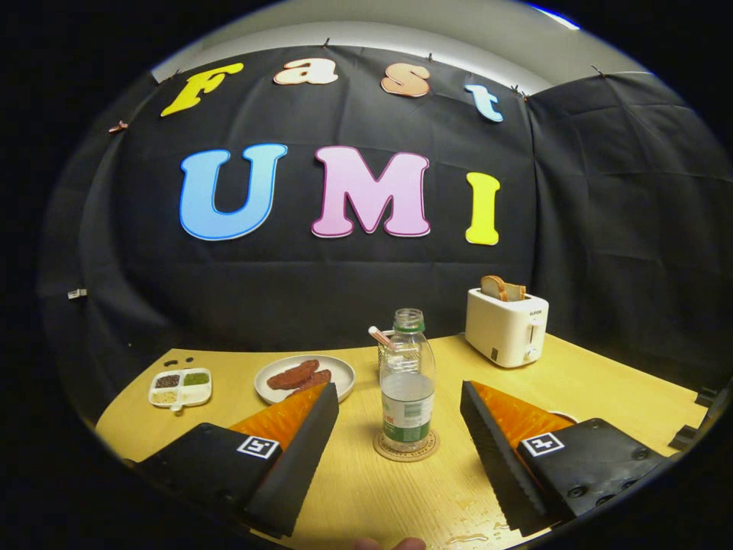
* **depth at the white toaster at <506, 328> (cm):** 45.2
* **the round coaster at <406, 448> camera distance (cm):** 24.7
* **camera distance difference the surface at <289, 346> vs the white plate at <305, 376> (cm):** 19.3
* **distance from camera to the surface at <208, 267> (cm):** 57.7
* **camera range to the surface at <235, 437> (cm):** 6.8
* **the surface at <404, 215> camera distance (cm):** 71.9
